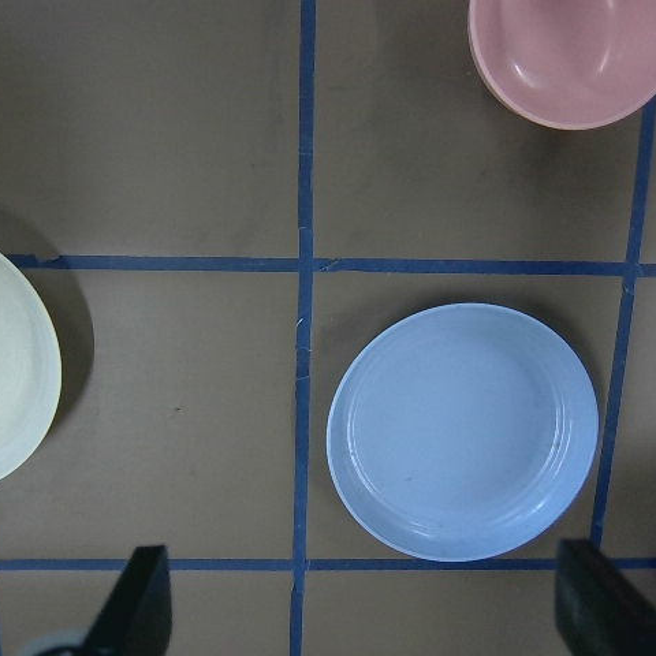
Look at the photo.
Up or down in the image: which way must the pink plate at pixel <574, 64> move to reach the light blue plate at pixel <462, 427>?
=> down
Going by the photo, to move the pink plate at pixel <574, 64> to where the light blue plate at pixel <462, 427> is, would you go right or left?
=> left
